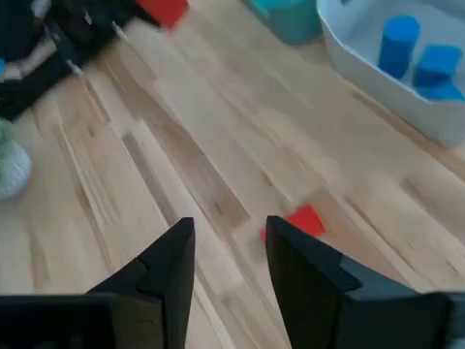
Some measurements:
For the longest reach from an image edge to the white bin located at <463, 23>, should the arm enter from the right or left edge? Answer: left
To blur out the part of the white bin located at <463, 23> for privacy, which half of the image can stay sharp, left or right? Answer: left
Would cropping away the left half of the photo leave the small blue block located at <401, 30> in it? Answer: yes
